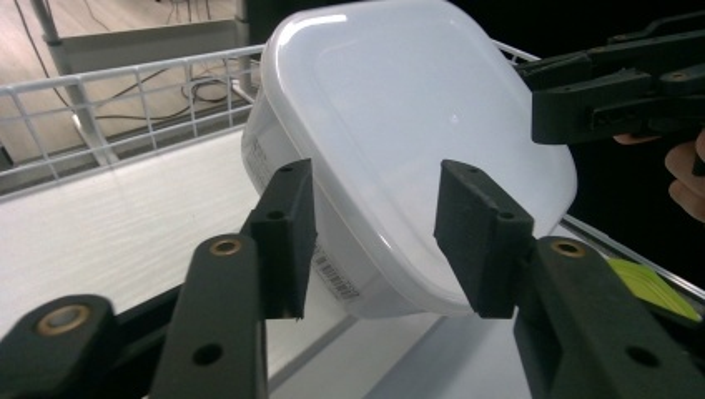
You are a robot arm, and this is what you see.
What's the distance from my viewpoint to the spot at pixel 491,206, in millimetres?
85 millimetres
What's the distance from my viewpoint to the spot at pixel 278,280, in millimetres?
87 millimetres
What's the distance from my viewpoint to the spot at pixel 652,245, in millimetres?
599 millimetres
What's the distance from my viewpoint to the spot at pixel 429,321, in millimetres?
367 millimetres
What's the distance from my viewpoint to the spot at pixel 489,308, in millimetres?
90 millimetres
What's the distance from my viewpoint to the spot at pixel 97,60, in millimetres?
1331 millimetres
